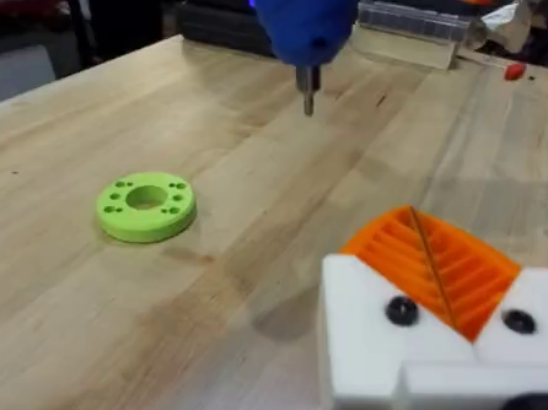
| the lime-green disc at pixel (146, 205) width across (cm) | 8.8 |
